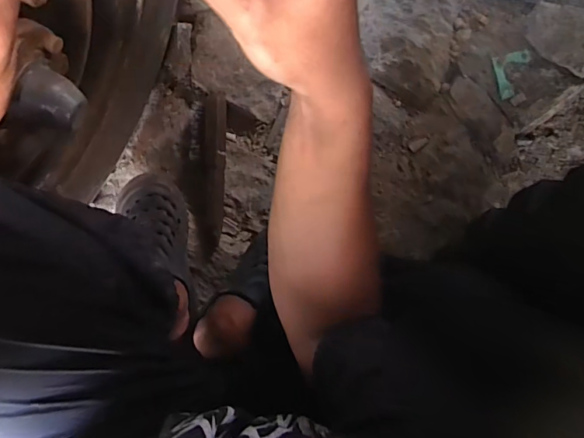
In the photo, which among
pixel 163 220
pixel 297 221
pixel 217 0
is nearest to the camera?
pixel 217 0

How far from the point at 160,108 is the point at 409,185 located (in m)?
0.438

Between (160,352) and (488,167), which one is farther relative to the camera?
(488,167)

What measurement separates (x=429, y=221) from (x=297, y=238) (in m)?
0.474

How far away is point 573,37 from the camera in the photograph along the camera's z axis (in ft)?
2.325

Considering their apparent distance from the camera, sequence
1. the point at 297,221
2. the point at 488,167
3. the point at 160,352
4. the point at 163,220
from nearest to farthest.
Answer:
the point at 297,221
the point at 160,352
the point at 163,220
the point at 488,167

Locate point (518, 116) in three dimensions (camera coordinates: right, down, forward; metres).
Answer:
(0.371, -0.168, 0.740)

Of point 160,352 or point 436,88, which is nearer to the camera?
point 160,352

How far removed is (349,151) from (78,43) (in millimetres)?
376

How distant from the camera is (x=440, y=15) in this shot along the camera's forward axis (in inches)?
28.60

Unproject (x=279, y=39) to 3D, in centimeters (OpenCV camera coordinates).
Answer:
(-0.6, -8.6, 21.7)

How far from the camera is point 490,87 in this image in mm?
743

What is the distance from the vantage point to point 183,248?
0.695 metres

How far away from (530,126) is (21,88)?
72.1 centimetres

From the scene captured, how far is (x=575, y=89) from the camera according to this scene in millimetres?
737

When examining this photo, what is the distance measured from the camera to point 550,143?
755 mm

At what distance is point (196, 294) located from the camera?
29.65 inches

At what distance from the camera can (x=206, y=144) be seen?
0.712 m

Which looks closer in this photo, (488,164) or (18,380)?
(18,380)

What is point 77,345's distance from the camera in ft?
1.253

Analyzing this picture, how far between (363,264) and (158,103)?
539 mm

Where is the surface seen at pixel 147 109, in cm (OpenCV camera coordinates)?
(-24.2, -18.3, 75.8)

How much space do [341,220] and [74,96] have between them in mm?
269
